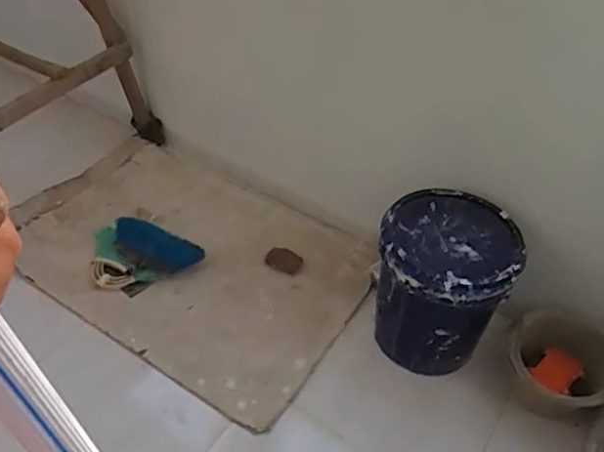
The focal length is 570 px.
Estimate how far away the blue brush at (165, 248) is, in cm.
174.6
